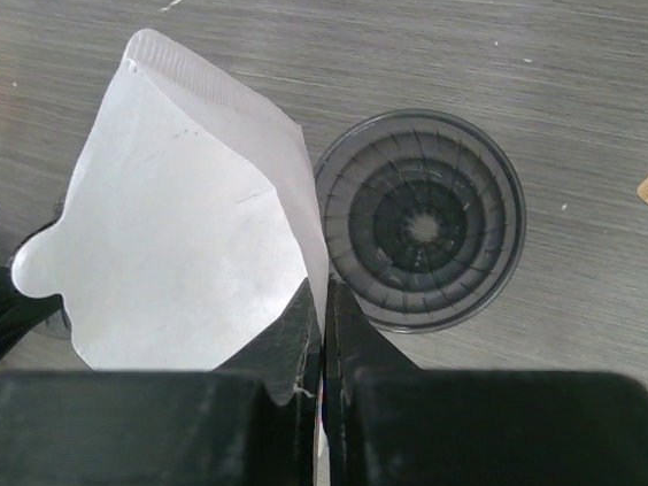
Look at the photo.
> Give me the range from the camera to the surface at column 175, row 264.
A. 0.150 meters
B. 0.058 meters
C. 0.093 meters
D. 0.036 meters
A
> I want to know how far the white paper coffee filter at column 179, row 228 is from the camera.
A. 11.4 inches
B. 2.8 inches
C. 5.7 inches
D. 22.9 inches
C
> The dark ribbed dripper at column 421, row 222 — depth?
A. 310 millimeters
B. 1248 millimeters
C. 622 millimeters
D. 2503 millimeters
A
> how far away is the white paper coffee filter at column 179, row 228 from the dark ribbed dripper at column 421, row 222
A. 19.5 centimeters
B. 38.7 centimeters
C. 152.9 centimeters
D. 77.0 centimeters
A
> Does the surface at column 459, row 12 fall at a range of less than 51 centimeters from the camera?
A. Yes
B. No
A
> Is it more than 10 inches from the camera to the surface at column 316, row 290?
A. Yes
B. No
B
